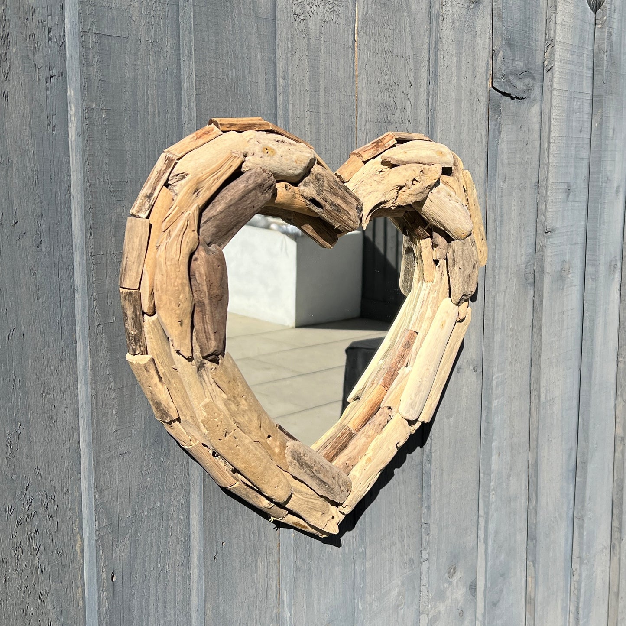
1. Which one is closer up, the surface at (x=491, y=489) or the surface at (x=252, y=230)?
The surface at (x=252, y=230).
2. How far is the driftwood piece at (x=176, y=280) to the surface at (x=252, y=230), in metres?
0.15 meters.
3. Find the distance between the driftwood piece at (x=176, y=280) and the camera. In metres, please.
1.17 meters.
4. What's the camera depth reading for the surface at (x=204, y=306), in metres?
1.20 meters.
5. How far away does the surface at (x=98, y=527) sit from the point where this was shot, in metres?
1.23 meters.
